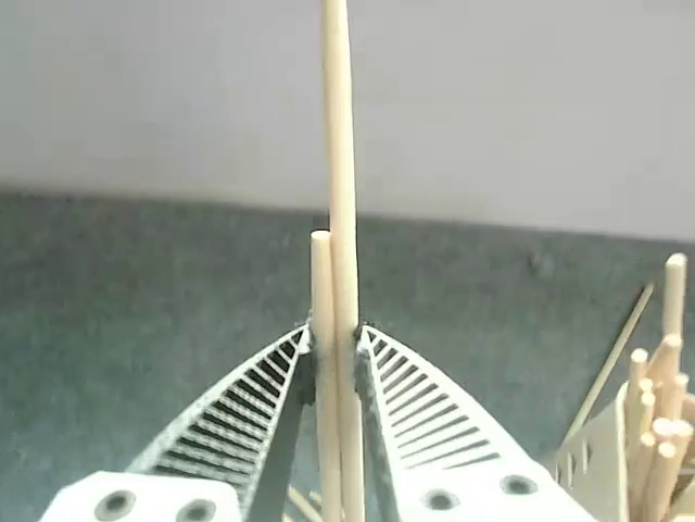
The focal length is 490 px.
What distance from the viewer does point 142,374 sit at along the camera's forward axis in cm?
35.1

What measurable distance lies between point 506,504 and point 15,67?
0.43 metres

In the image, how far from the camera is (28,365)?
0.35 meters

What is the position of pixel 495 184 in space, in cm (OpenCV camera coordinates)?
(12.7, -6.7, 42.0)

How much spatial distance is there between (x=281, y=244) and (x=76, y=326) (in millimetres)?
170

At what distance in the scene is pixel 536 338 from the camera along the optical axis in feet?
1.26

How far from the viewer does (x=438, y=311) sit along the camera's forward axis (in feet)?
1.30

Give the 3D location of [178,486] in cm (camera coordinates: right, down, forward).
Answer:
(-2.5, 3.3, 7.3)

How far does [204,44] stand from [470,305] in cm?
27.7

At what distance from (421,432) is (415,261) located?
1.118 ft

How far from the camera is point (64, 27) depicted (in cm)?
33.3

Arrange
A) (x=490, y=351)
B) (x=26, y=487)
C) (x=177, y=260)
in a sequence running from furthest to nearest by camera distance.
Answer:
(x=177, y=260), (x=490, y=351), (x=26, y=487)

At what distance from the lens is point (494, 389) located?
0.36m

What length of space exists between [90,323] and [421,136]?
0.29m

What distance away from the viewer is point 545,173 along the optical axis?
1.338 ft

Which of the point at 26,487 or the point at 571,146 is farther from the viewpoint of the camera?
the point at 571,146

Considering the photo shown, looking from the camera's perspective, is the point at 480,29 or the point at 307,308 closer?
the point at 480,29

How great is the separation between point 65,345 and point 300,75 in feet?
0.85

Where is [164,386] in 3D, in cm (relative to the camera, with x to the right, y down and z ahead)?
(-12.9, 8.7, 34.7)

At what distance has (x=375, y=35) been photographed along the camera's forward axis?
1.047ft

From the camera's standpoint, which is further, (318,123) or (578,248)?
(578,248)

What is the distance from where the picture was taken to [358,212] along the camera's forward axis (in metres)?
0.46

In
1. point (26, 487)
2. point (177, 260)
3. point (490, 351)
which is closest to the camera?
point (26, 487)
